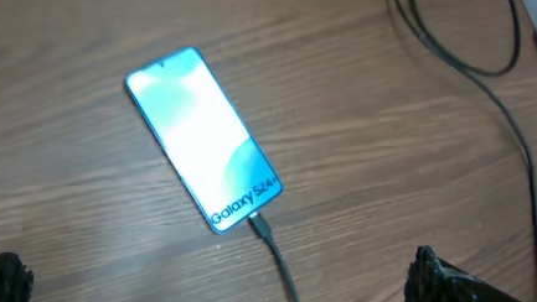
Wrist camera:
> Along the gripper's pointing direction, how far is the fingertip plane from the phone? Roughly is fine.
Close to 24 cm.
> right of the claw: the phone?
No.
